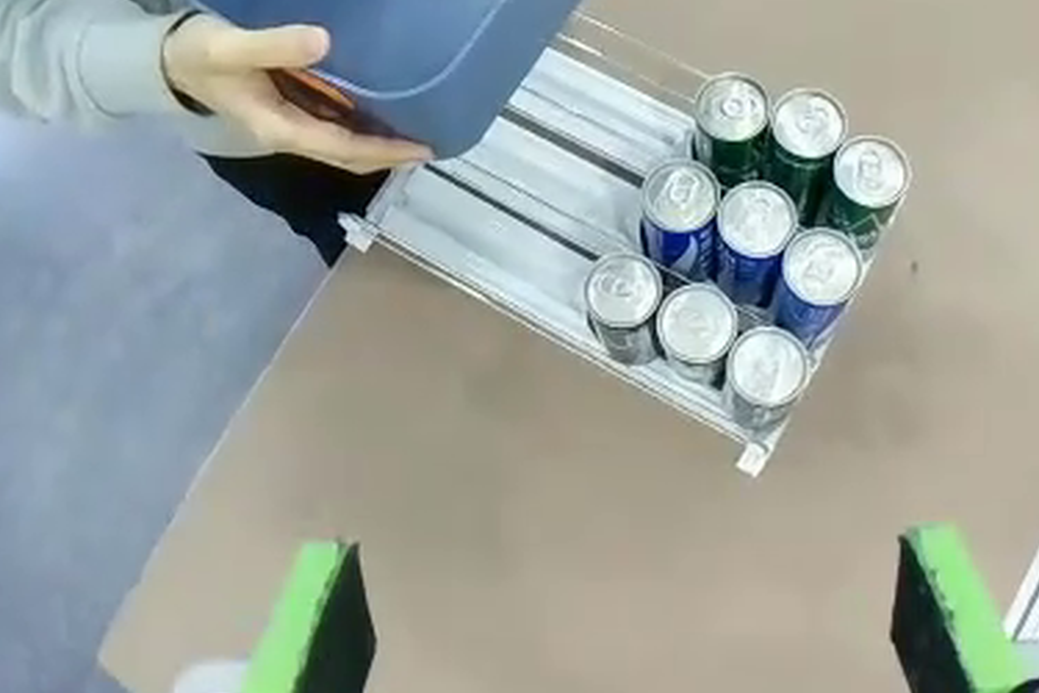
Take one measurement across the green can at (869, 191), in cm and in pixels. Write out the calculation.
Actual span ≈ 5.0 cm
Edge pixels: (831, 170), (897, 207)
Apparent span = √((897 − 831)² + (207 − 170)²) = 76 px
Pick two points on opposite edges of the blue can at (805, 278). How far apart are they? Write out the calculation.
Actual span ≈ 4.8 cm
Edge pixels: (781, 264), (846, 302)
Apparent span = √((846 − 781)² + (302 − 264)²) = 75 px
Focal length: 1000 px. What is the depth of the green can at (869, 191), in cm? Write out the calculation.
Depth = focal length × actual span ÷ apparent span = 1000 × 5.0 ÷ 76 = 65.8 cm
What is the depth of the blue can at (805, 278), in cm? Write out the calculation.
Depth = focal length × actual span ÷ apparent span = 1000 × 4.8 ÷ 75 = 64.0 cm
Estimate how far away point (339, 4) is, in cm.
61.9
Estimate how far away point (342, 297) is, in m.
0.787
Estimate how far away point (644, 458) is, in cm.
73.3
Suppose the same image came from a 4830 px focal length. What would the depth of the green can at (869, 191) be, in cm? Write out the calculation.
Depth = focal length × actual span ÷ apparent span = 4830 × 5.0 ÷ 76 = 317.8 cm
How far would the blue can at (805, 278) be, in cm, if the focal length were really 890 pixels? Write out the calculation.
Depth = focal length × actual span ÷ apparent span = 890 × 4.8 ÷ 75 = 57.0 cm
